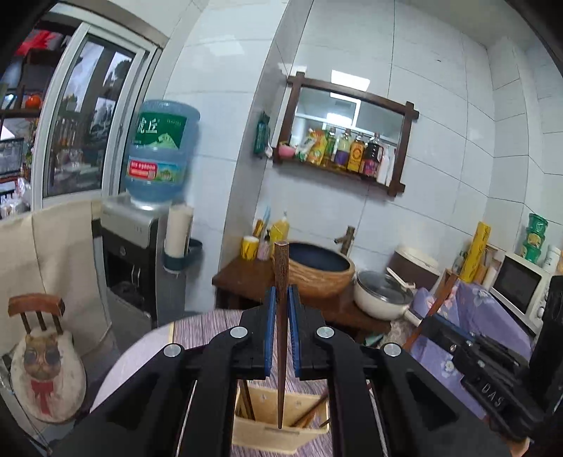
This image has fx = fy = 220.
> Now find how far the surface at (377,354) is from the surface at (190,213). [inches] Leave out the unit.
28.0
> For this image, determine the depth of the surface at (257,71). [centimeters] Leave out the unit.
69.0
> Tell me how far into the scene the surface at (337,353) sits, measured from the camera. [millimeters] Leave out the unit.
65
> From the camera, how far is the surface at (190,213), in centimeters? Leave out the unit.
67.7
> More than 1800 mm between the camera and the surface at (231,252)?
No
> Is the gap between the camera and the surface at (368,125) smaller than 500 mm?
No
